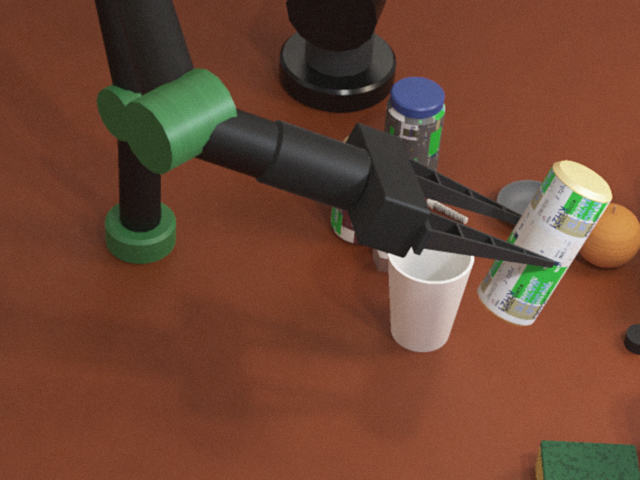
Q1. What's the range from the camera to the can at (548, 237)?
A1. Roughly 1.38 m.

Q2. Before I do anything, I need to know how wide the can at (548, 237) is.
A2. Looks like 0.05 m.

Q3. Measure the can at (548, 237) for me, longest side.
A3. Best guess, 0.14 m.

